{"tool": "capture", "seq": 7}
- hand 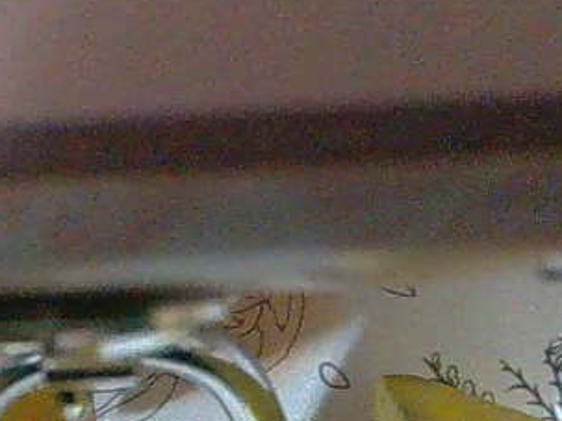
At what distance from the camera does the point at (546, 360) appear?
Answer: 0.104 m
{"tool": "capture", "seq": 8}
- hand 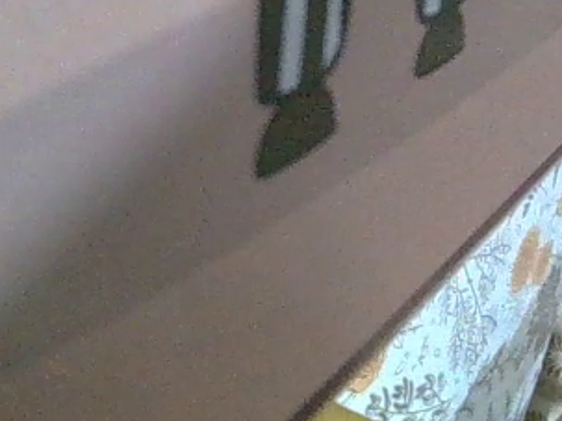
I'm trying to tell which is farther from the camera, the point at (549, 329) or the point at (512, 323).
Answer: the point at (549, 329)
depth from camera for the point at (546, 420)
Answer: 0.589 m
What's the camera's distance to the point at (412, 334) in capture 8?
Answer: 0.307 m
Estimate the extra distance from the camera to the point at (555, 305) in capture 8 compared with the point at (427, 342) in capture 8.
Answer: 0.197 m
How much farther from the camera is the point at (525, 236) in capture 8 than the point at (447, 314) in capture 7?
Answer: 0.303 m
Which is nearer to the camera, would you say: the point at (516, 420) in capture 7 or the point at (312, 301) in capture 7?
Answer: the point at (516, 420) in capture 7
